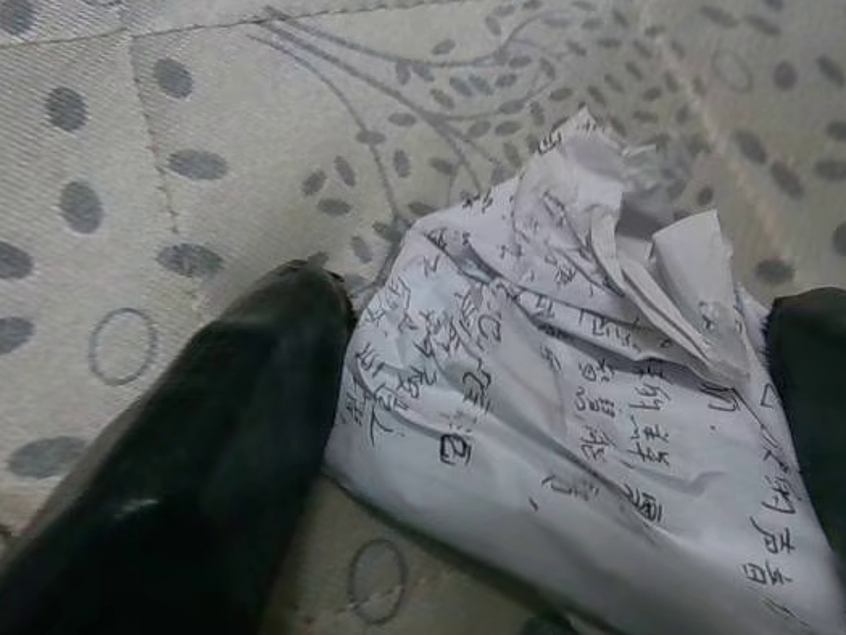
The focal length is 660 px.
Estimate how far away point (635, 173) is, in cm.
10.8
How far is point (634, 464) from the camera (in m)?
0.082
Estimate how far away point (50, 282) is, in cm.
9.0
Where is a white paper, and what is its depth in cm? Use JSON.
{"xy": [559, 406], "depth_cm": 8.6}
